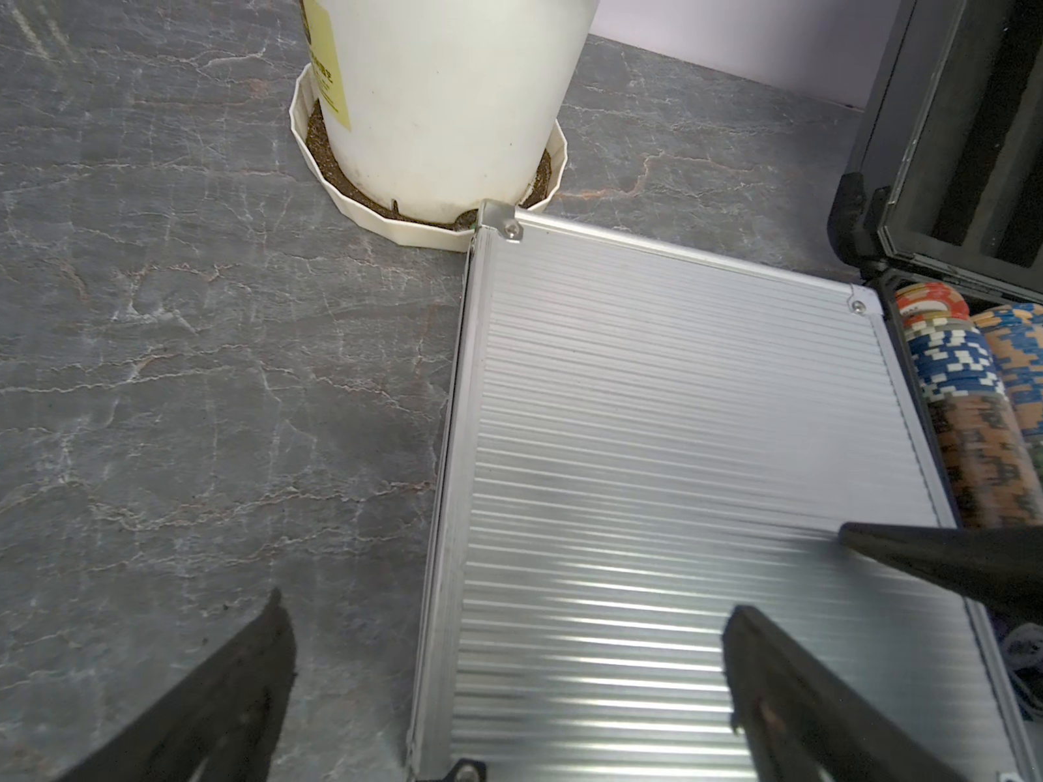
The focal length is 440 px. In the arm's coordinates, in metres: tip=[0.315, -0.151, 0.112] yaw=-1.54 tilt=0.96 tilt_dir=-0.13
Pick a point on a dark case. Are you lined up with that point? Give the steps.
Dark case: at (978, 188)
Going straight down, the gripper lands at: (471, 631)
Offset right in the picture ≈ 0.301 m
Offset up in the picture ≈ 0.222 m
Picture right, in the arm's axes = (cos(yaw), sin(yaw)) = (cos(-1.54), sin(-1.54)) = (0.031, -1.000)
Picture up, in the arm's axes = (-sin(yaw), cos(yaw)) = (1.000, 0.031)
Move = offset right · picture right + offset up · picture up = 0.301 · (0.031, -1.000) + 0.222 · (1.000, 0.031) = (0.231, -0.294) m
Target = tip + move = (0.315, -0.151) + (0.231, -0.294) = (0.546, -0.445) m
Length of the move = √(0.231² + (-0.294)²) = 0.374 m
Lined up (within 0.02 m)? 0.374 ≥ 0.02, so no
